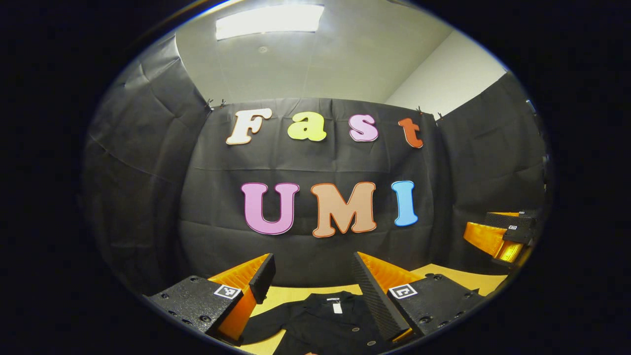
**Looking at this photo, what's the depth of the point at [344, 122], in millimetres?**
908 millimetres

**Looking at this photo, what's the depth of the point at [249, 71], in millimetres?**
1502 millimetres

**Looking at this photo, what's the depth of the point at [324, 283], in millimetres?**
636 millimetres

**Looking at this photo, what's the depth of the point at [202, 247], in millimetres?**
631 millimetres

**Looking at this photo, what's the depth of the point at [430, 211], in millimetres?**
784 millimetres

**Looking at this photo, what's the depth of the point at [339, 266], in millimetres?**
672 millimetres

